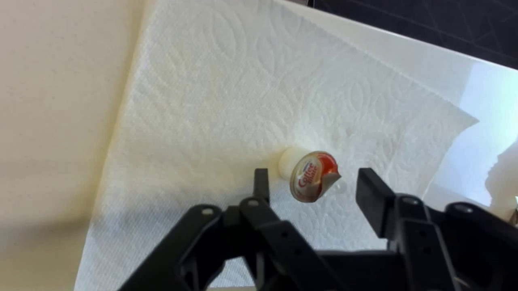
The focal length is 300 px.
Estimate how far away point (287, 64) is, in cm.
17.6
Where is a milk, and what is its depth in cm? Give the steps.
Pixel: (309, 176)
Opposite edges: (289, 183), (332, 156)
Apparent span = √((332 − 289)² + (183 − 156)²) = 51 px
Real span ≈ 3.0 cm
Distance = focal length × real span / apparent span = 300 × 3.0 / 51 = 17.6 cm
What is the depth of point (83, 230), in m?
0.15
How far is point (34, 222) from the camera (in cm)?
14.4
